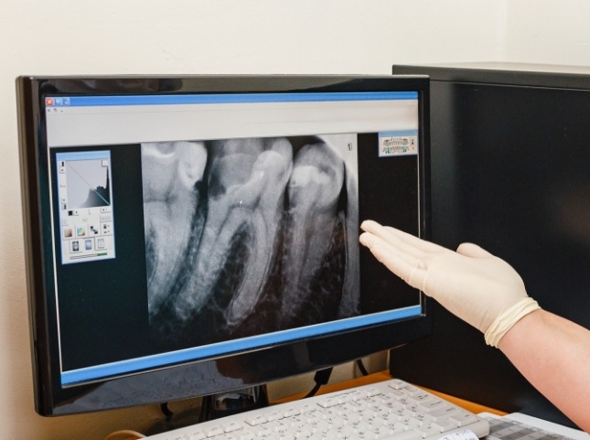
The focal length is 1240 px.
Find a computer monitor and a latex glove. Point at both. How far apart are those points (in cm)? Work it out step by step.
Computer monitor: pixel (214, 230), depth: about 118.5 cm
Latex glove: pixel (455, 277), depth: about 113.6 cm
Offset in the image plane: about 22.8 cm
Depth offset = 118.5 - 113.6 = 4.9 cm
Total distance = sqrt(offset in the image plane^2 + depth offset^2) = sqrt(22.8^2 + 4.9^2) = 23.3 cm
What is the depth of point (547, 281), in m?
1.317
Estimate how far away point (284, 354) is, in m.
1.236
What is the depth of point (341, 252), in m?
1.270
